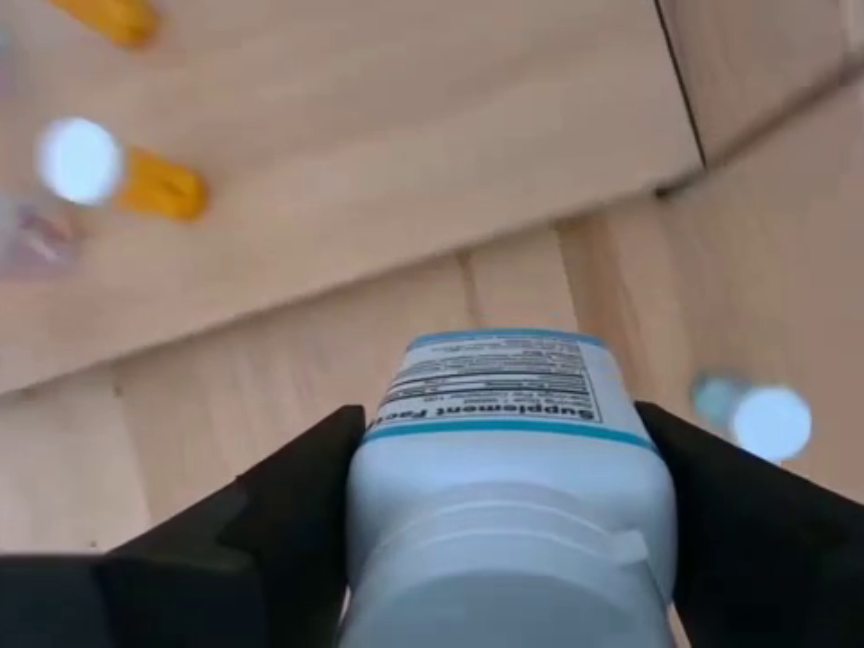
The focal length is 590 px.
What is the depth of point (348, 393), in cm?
28.7
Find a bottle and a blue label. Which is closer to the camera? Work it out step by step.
Bottle: at (398, 522), depth ≈ 7.3 cm
Blue label: at (504, 382), depth ≈ 9.4 cm
Compare the depths: 7.3 < 9.4
Closer: bottle
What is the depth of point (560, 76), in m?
0.222
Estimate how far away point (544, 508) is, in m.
0.069
